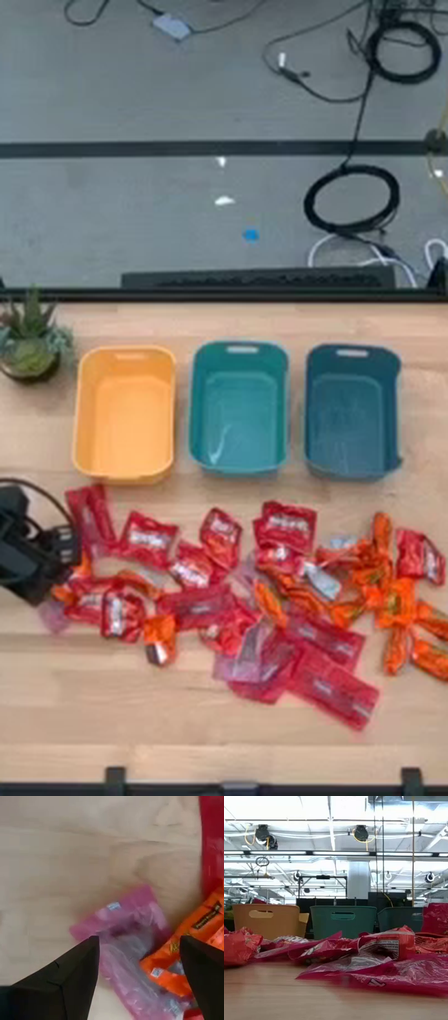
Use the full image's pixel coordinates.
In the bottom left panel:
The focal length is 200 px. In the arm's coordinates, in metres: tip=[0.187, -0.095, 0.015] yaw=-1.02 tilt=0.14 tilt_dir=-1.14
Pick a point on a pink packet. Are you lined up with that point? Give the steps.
Pink packet: pixel (122, 930)
Where the gripper would land: (131, 926)
Gap right in the image ≈ -0.006 m
Gap up in the image ≈ -0.004 m
Image right, in the arm's axes = (cos(yaw), sin(yaw)) = (cos(-1.02), sin(-1.02)) = (0.523, -0.852)
Image up, in the arm's axes = (-sin(yaw), cos(yaw)) = (0.852, 0.523)
Move = gap right × image right + gap up × image up = -0.006 × (0.523, -0.852) + (-0.004) × (0.852, 0.523) = (-0.007, 0.003) m
Goal = tip + move = (0.187, -0.095) + (-0.007, 0.003) = (0.180, -0.092) m
Distance to move = √((-0.007)² + 0.003²) = 0.008 m
Lined up (within 0.02 m)? 0.008 < 0.02, so yes
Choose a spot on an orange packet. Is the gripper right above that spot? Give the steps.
Orange packet: pixel (200, 930)
Where the gripper would land: (131, 926)
Gap right in the image ≈ 0.041 m
Gap up in the image ≈ 0.000 m
Image right, in the arm's axes = (cos(yaw), sin(yaw)) = (cos(-1.02), sin(-1.02)) = (0.523, -0.852)
Image up, in the arm's axes = (-sin(yaw), cos(yaw)) = (0.852, 0.523)
Move = gap right × image right + gap up × image up = 0.041 × (0.523, -0.852) + 0.000 × (0.852, 0.523) = (0.021, -0.035) m
Goal = tip + move = (0.187, -0.095) + (0.021, -0.035) = (0.208, -0.130) m
Distance to move = √(0.021² + (-0.035)²) = 0.041 m
Lined up (within 0.02 m)? 0.041 ≥ 0.02, so no
